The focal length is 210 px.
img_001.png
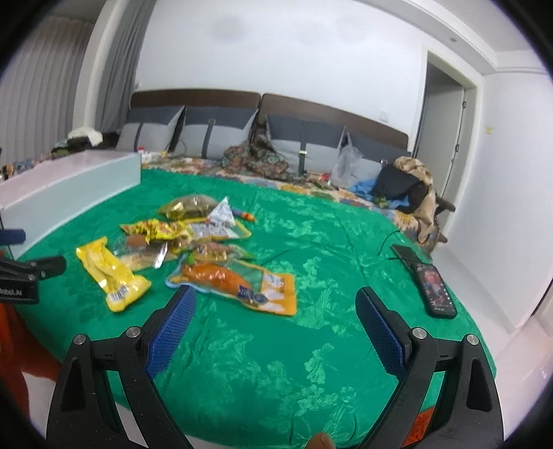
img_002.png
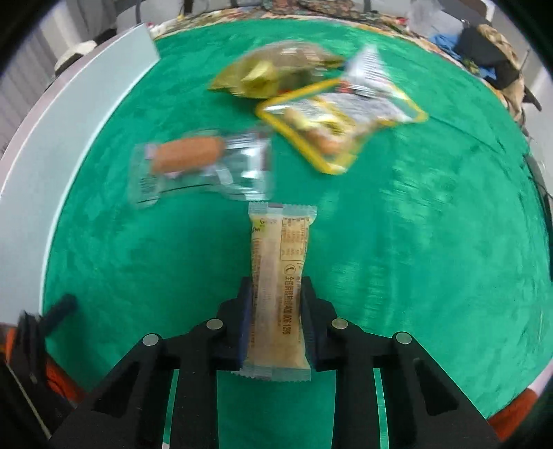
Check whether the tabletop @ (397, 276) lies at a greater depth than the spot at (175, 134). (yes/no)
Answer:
no
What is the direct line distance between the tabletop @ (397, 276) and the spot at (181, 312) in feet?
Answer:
0.5 ft
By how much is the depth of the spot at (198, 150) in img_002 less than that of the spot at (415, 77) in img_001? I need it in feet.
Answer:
3.6 ft
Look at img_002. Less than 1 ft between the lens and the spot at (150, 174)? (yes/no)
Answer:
yes
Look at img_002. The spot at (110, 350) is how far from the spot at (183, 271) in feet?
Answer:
0.3 ft
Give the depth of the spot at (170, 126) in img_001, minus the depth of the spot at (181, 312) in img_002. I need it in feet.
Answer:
4.2 ft
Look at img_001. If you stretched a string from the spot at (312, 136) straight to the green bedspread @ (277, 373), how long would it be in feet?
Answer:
4.8 ft
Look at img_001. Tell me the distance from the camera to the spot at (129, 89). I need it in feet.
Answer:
4.5 ft
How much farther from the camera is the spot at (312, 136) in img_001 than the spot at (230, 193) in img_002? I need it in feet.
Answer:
4.1 ft
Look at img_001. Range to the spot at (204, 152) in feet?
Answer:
4.5 ft
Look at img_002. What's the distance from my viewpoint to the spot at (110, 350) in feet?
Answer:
0.4 ft
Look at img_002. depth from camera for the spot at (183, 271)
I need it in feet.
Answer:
0.5 ft
